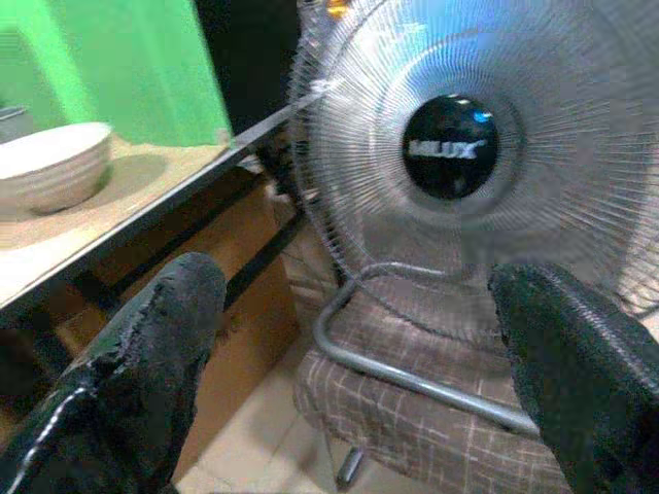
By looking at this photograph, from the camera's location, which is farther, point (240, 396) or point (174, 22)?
point (240, 396)

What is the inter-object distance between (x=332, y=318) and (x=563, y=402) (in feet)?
1.92

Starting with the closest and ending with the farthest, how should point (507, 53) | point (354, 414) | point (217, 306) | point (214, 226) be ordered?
point (217, 306) < point (507, 53) < point (354, 414) < point (214, 226)

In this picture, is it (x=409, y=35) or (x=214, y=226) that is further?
(x=214, y=226)

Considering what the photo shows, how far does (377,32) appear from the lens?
1.125 feet

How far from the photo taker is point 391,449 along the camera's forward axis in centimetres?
54.0

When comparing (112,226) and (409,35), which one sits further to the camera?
(112,226)

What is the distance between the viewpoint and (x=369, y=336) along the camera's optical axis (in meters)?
0.61

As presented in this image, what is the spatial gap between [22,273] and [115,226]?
0.10 meters

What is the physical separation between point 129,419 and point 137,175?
0.56 metres

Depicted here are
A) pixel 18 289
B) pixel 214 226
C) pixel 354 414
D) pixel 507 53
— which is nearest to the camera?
pixel 507 53

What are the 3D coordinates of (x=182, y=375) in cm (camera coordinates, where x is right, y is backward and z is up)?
(-2.7, -7.5, -2.4)

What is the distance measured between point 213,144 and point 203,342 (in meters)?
0.54

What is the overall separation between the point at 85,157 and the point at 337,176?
0.30m

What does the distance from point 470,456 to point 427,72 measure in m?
0.41

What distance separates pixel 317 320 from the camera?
0.64 metres

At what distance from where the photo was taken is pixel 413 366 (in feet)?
1.82

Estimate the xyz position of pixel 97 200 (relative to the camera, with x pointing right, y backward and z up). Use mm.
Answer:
(-287, -513, 52)

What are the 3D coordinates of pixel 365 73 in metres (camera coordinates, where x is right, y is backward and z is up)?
(0.031, -0.363, 0.147)

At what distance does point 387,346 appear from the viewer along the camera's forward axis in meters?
0.59

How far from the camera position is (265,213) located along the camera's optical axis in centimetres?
89.2

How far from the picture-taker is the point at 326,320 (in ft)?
2.09

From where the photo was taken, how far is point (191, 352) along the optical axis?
0.261 feet
